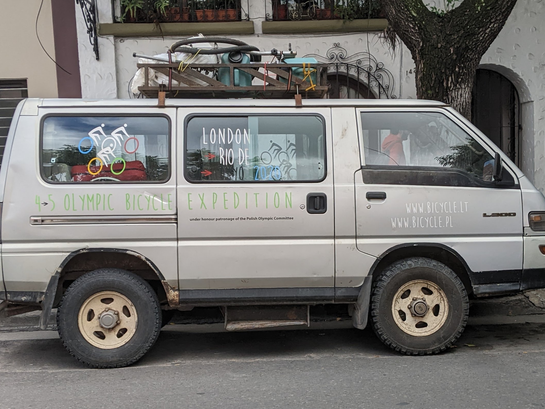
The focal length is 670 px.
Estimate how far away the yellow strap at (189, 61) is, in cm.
536.7
